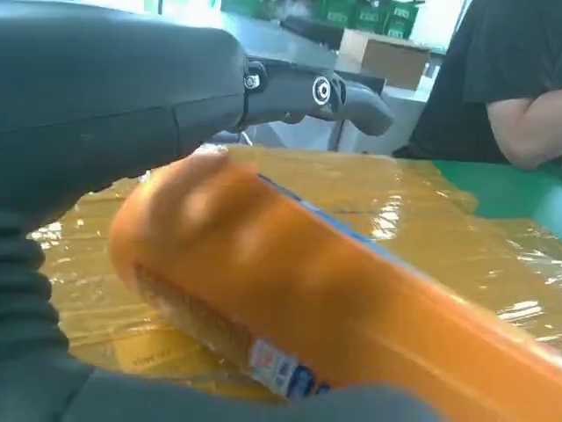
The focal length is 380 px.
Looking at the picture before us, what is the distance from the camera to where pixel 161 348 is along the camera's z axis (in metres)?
0.185

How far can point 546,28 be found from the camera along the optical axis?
493 mm

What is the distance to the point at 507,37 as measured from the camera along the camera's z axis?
0.514 metres

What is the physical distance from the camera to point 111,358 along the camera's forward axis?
176 millimetres

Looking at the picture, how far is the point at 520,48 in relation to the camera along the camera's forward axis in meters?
0.507

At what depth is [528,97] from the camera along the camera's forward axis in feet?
1.662

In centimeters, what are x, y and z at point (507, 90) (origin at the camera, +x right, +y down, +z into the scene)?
(32.7, -17.4, 51.8)

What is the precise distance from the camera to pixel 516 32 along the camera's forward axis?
0.507 meters

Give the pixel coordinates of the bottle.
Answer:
[348, 309]

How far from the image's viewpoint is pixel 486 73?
0.534 m

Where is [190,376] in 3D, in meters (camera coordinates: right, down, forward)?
(-0.041, 0.076, 0.175)
